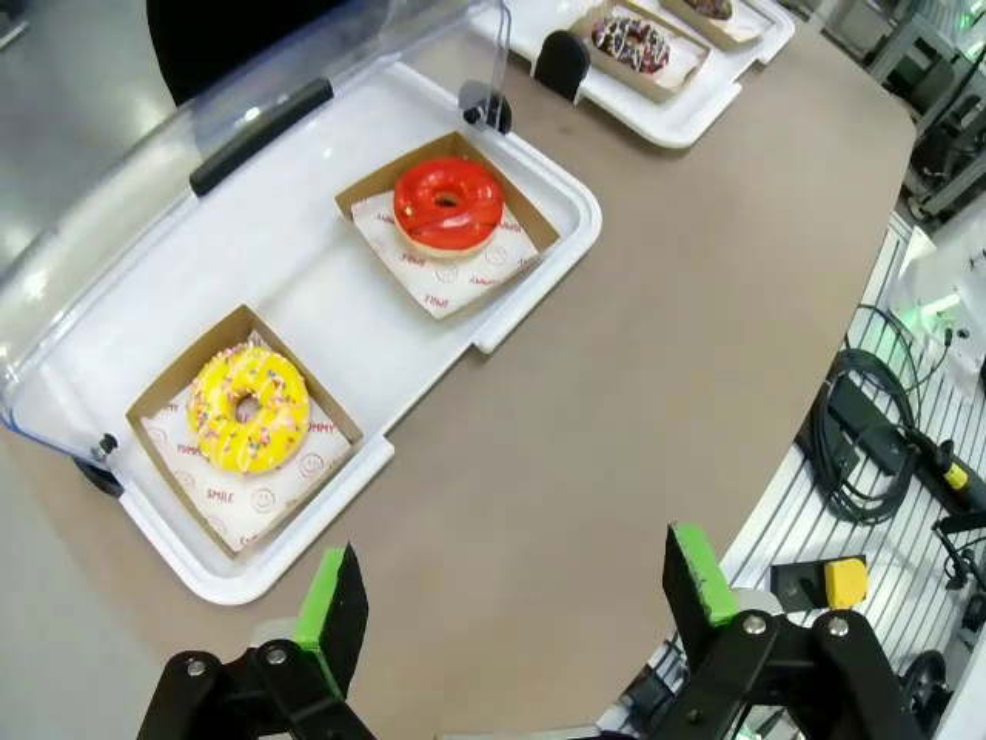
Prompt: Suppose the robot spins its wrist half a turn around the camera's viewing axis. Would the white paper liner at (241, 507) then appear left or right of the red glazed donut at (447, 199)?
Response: right

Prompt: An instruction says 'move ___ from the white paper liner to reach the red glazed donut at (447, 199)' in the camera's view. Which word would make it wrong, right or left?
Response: left

